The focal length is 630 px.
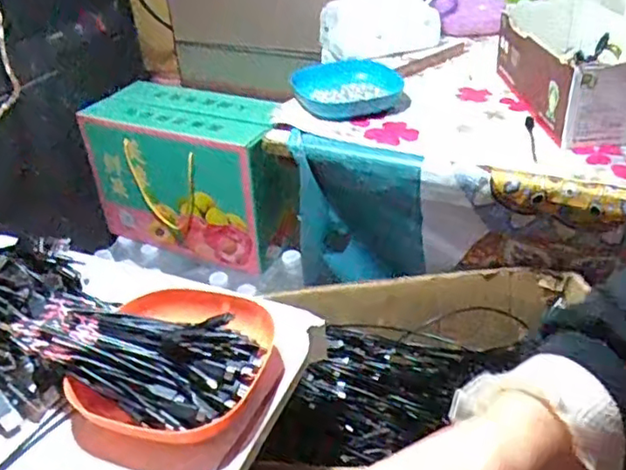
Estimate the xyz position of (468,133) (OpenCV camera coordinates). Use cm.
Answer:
(18.5, -12.1, 74.7)

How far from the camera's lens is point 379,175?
726 millimetres

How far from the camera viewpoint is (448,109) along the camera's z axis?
0.80 metres

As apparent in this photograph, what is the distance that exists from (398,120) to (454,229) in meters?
0.15

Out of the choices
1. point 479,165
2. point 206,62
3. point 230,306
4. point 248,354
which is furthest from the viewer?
point 206,62

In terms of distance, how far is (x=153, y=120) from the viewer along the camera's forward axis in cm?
97.7

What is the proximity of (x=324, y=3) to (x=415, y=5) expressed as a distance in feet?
0.45

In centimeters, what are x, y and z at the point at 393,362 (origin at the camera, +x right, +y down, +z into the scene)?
(8.6, 13.7, 67.2)

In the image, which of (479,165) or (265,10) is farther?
(265,10)

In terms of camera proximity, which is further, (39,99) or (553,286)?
(39,99)

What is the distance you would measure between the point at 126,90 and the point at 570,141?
0.69m

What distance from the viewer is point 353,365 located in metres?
0.65

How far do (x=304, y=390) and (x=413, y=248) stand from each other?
25.7 cm

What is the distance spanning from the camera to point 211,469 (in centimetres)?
41.5

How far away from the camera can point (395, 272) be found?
82.2 centimetres

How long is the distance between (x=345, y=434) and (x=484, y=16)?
0.73 metres

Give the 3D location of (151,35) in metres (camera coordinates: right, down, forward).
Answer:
(-0.274, -0.338, 1.068)

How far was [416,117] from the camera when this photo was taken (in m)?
0.76

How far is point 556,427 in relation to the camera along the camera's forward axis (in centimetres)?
24.3

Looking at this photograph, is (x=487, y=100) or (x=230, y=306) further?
(x=487, y=100)

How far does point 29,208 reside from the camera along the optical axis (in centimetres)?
107.5

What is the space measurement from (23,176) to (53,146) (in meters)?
0.08

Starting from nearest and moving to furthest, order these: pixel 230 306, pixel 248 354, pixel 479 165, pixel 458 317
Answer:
pixel 248 354
pixel 230 306
pixel 479 165
pixel 458 317
